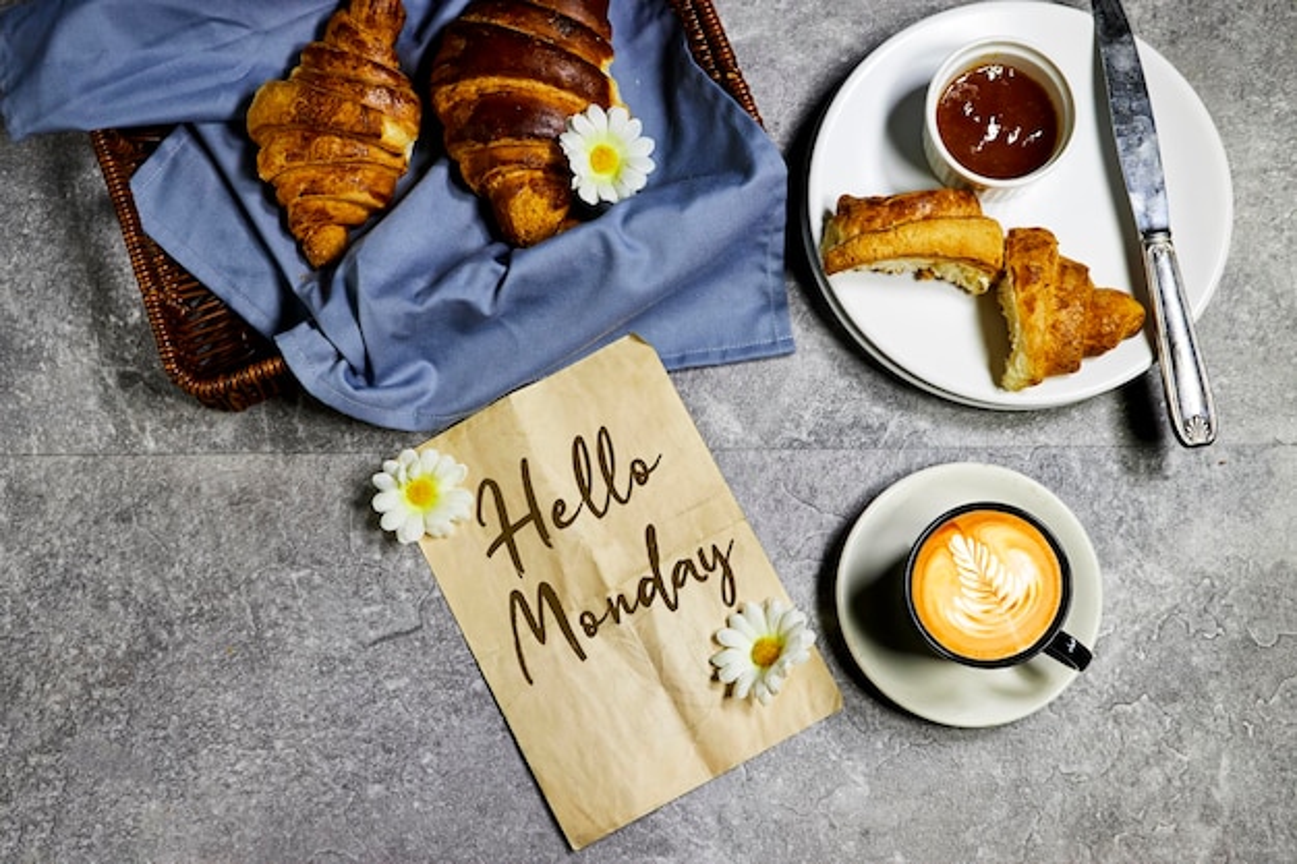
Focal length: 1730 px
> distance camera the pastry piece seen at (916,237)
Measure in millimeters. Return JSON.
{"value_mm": 874}
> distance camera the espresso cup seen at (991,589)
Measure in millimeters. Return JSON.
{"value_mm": 855}
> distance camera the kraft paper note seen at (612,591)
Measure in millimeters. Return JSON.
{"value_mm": 924}
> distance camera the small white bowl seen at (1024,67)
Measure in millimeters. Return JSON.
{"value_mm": 893}
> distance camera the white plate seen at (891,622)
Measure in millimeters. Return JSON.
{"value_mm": 908}
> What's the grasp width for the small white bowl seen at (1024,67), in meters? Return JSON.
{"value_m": 0.08}
